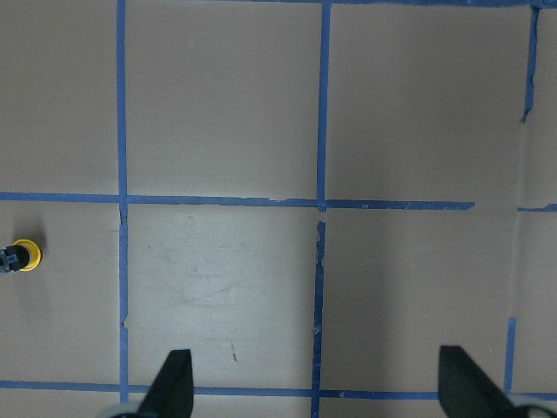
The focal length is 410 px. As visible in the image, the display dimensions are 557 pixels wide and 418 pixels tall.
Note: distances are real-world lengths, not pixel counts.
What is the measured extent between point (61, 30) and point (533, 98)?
1.833ft

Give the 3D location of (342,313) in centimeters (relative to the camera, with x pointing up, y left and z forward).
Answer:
(-12.9, -7.1, 50.6)

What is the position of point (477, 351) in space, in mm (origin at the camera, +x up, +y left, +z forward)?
(-179, -241, 510)

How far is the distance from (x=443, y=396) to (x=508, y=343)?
17.84 inches

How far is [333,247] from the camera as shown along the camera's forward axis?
19.59 inches

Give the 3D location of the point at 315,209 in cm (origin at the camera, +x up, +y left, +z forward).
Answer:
(0.0, -3.6, 49.3)

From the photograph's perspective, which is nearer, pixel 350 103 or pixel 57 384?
pixel 350 103

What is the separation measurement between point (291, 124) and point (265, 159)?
2.06 inches

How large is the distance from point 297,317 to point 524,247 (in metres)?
0.292

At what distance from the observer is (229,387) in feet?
1.688

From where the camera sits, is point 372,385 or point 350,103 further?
point 372,385

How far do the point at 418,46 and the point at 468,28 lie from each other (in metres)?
0.062

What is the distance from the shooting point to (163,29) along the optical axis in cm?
47.1

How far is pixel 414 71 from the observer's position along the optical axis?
18.74 inches

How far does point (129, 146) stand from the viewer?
48.6 cm

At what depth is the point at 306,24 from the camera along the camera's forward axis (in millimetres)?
470

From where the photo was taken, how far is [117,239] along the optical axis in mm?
497

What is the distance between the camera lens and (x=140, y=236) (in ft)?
1.629

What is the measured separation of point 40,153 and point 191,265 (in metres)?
0.224

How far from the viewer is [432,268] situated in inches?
19.69
